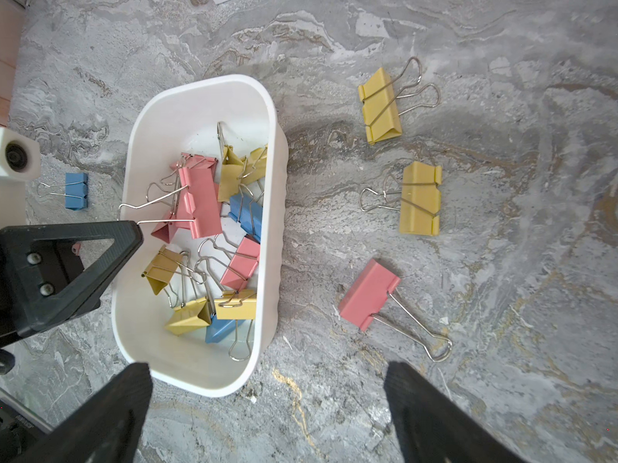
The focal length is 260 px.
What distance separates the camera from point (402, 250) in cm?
22.8

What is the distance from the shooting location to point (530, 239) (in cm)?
20.8

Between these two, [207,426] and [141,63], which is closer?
[207,426]

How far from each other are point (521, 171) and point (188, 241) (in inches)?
11.98

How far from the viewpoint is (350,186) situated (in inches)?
9.58

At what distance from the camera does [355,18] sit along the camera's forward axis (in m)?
0.254

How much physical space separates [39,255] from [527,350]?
0.334 metres

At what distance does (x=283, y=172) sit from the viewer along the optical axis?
0.768 ft

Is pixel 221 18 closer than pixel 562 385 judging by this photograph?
No

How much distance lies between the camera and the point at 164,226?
24.3cm

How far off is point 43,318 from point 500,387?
1.016ft

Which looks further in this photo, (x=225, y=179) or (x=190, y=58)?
(x=190, y=58)

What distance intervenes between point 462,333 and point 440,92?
0.178 meters

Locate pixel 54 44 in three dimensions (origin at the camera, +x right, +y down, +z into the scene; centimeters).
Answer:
(-46.3, -32.0, 40.1)

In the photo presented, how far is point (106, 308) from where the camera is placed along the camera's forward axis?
12.32 inches

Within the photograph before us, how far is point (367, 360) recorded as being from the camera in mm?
229

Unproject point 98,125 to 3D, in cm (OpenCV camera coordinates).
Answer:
(-32.0, -15.0, 34.8)

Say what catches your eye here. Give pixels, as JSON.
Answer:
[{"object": "box", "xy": [277, 224]}]
